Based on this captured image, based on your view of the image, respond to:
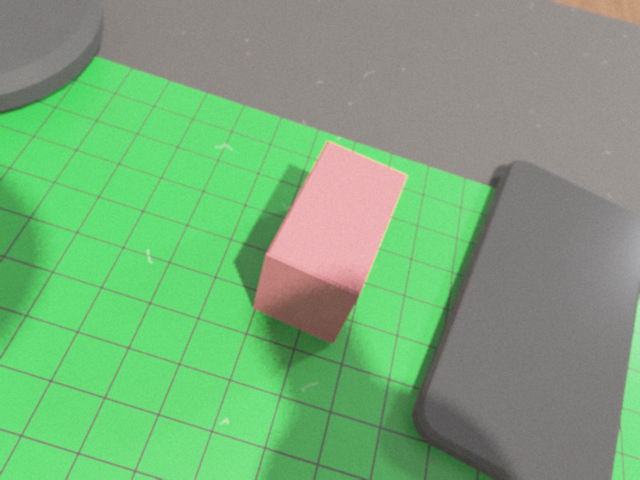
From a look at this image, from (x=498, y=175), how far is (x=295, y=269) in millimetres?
138

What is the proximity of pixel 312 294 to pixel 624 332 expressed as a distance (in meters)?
0.128

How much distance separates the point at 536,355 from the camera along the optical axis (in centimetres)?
21.3

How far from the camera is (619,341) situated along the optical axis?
0.224 metres

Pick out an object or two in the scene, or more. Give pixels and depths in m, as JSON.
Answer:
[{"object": "block", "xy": [328, 242], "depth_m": 0.185}]

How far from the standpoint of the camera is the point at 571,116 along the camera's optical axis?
1.015 ft

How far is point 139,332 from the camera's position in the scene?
0.197 meters

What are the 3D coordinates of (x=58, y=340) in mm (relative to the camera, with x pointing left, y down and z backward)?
(85, 33, -190)

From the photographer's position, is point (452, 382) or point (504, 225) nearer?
point (452, 382)

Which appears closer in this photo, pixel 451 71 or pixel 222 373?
pixel 222 373

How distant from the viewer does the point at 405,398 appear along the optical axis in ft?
0.666

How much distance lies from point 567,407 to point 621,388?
0.025 meters

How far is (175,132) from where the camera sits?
0.247 m

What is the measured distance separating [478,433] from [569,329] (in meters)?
0.060

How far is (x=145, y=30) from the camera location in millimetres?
280

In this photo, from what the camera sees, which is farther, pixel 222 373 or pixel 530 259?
pixel 530 259

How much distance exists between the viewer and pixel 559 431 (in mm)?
199

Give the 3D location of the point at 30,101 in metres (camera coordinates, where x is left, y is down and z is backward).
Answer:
(0.115, -0.055, -0.233)
